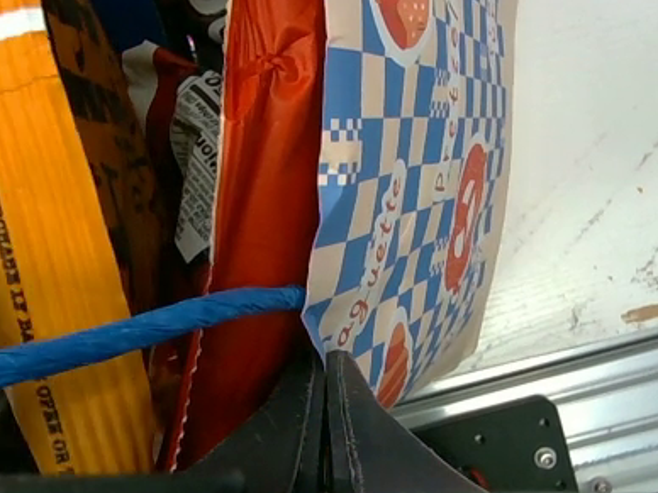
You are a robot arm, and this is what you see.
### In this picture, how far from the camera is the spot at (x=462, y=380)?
Depth: 408 millimeters.

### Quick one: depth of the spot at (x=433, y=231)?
Around 205 millimeters.

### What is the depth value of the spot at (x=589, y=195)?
Looks like 400 millimeters.

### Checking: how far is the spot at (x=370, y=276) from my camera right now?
The camera is 162 millimeters from the spot at (x=370, y=276).

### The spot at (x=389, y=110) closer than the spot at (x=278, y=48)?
No

